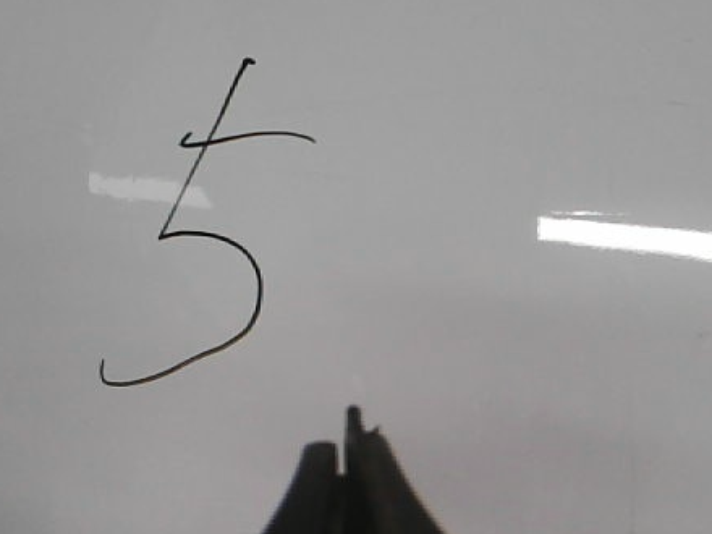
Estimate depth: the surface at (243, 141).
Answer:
421 mm.
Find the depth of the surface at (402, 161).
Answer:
394 mm.
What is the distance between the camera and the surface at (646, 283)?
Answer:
358 mm.
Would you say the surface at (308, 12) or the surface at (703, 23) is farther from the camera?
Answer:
The surface at (308, 12).
